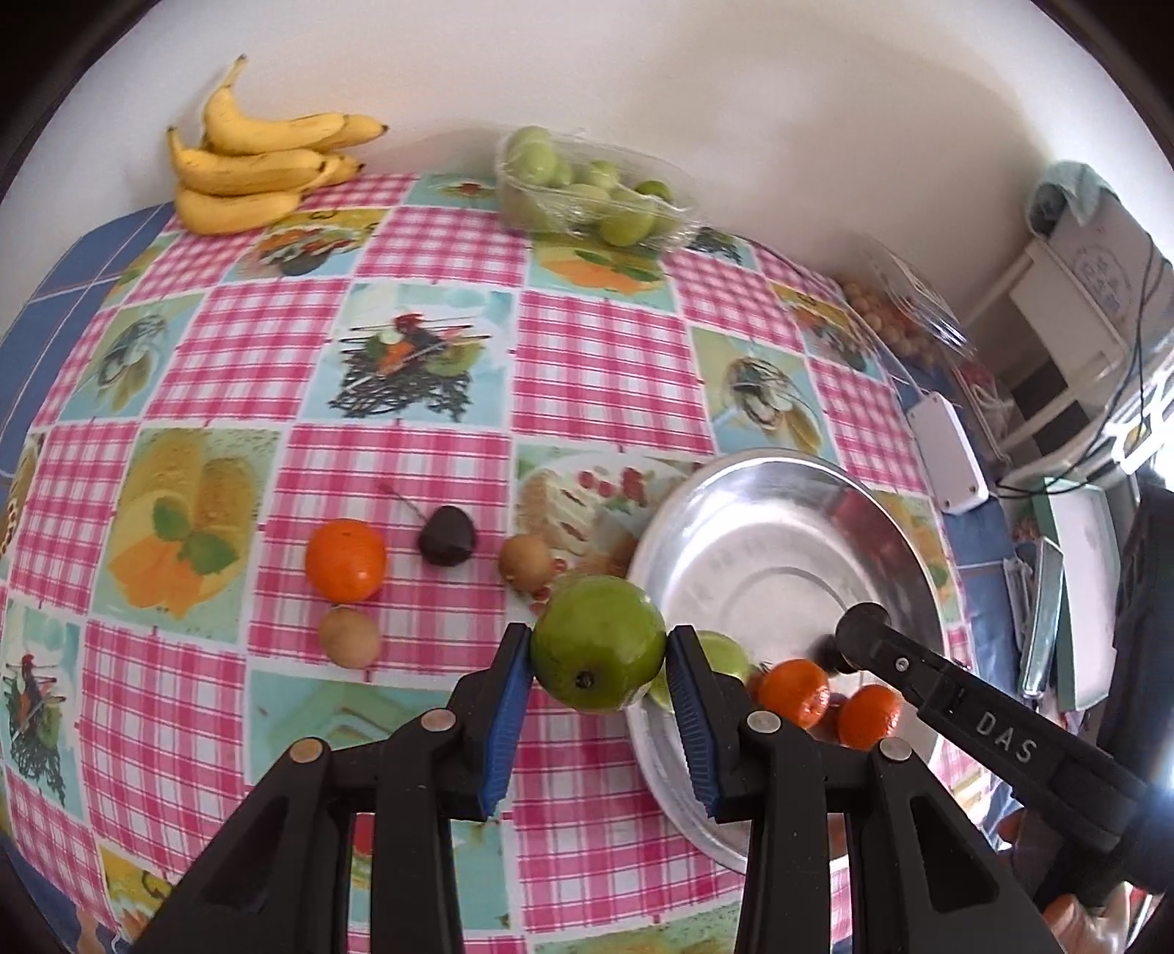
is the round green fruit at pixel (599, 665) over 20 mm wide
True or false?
true
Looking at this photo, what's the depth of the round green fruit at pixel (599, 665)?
It's 10 cm away.
